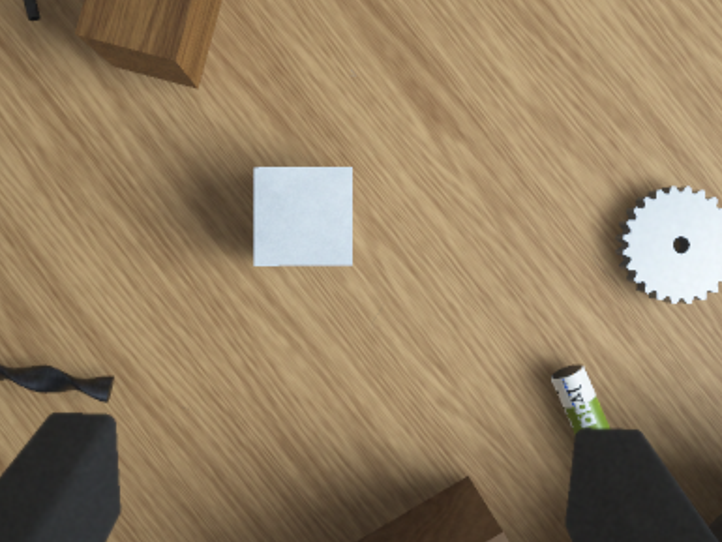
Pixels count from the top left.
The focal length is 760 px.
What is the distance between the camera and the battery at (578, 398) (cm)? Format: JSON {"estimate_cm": 31.4}
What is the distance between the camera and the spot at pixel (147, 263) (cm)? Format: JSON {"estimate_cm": 31.6}
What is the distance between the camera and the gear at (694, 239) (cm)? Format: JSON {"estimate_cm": 31.9}
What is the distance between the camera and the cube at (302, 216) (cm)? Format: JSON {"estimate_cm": 28.2}
